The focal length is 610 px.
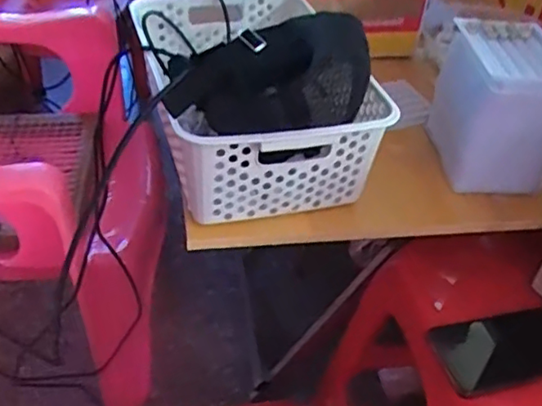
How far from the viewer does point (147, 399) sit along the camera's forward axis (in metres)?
1.304

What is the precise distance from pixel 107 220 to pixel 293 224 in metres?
1.009

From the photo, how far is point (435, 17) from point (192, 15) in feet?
1.439

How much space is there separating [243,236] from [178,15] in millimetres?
580

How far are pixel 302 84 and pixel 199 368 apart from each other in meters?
0.897

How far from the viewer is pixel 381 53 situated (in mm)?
1027

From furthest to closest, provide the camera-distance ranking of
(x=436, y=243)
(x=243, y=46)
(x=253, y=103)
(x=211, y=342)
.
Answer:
(x=211, y=342) → (x=436, y=243) → (x=253, y=103) → (x=243, y=46)

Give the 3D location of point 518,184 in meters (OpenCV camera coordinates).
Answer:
(0.291, -0.022, 0.710)

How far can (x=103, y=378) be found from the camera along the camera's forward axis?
117.9 centimetres

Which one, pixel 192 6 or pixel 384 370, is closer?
pixel 192 6

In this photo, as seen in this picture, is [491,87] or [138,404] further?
[138,404]

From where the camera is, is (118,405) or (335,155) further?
(118,405)

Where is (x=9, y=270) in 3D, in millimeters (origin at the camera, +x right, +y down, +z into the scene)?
(-450, 117, 1043)

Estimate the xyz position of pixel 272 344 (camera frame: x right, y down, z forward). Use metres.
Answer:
(0.004, 0.358, 1.528)

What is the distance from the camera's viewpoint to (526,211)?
79.9 centimetres

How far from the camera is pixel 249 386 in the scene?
125.3cm

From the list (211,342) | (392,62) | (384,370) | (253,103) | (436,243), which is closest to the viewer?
(253,103)

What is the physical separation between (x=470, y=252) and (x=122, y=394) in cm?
81.0

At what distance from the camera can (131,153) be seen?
1480 millimetres

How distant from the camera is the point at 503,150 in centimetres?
69.0

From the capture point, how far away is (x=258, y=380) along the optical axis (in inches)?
48.10

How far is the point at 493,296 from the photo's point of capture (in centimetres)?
73.7

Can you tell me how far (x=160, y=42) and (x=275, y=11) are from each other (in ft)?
0.876
